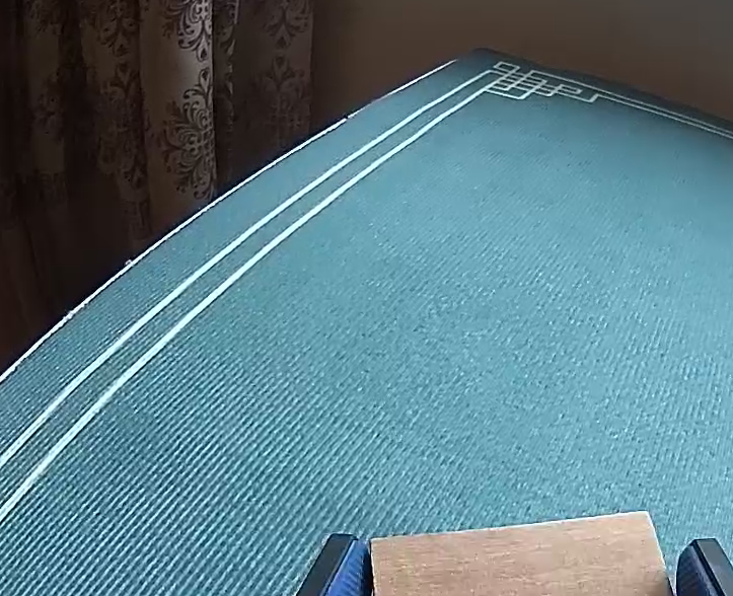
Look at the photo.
Estimate depth: the point at (208,161). Answer in millimetres. A rough figure will do. Return JSON.
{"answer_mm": 631}
How far is the point at (518,545) from where the picture was taken? Answer in millimetres. A rough figure will do. Return JSON.
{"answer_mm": 112}
Give me the depth of the point at (264,290). Answer in millimetres. A rough figure will do. Return JSON.
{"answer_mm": 229}
From where the camera stands, is the point at (340,582) or the point at (176,564) closer? Return JSON.
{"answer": "point at (340,582)"}
Judge whether the point at (217,529) lies more than 60 mm away from the camera. Return JSON.
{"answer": true}
Please tell me the depth of the point at (131,592) as seen from the camera. Answer in millimetres. A rough figure will do. Return JSON.
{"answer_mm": 136}
